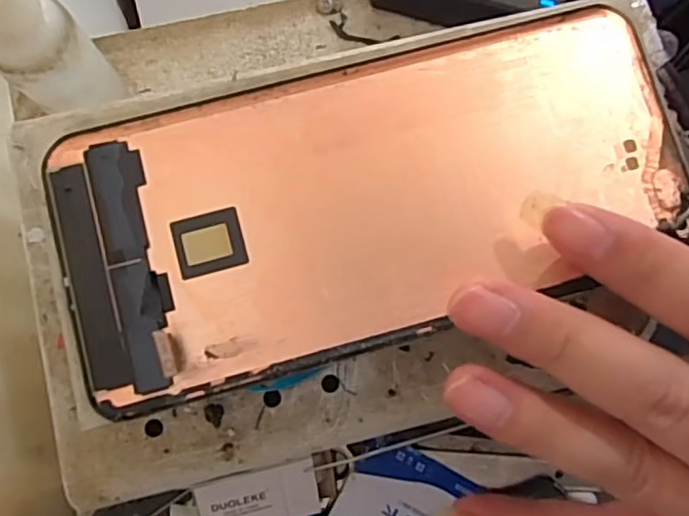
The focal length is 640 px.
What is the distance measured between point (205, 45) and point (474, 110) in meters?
0.186

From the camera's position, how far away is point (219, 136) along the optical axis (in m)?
0.169

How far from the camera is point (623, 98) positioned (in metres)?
0.171

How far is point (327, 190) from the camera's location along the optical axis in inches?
6.62

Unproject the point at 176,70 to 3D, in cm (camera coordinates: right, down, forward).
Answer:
(-8.1, -9.1, 31.2)

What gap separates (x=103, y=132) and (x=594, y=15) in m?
0.136

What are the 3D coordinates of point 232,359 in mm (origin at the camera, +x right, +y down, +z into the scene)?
(-28, 25, 160)

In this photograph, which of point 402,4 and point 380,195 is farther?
point 402,4

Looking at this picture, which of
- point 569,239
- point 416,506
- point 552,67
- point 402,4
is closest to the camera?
point 569,239

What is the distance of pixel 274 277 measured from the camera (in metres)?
0.164

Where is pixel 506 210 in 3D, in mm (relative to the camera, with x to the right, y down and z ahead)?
(43, -12, 167)

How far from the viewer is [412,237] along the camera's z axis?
16.7 cm

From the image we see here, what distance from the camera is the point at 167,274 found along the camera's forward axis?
164 mm

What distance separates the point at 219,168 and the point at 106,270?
0.038m

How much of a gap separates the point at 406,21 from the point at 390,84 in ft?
0.528

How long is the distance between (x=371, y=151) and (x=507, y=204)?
0.039m

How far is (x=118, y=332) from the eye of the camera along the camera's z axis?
6.34 inches

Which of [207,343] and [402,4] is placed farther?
[402,4]

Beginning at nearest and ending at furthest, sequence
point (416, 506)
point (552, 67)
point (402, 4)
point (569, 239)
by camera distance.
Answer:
point (569, 239), point (552, 67), point (416, 506), point (402, 4)

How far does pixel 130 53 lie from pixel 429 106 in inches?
7.80

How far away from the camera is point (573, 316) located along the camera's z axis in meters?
0.150

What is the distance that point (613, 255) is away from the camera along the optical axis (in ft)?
0.491

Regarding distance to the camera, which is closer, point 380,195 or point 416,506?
point 380,195
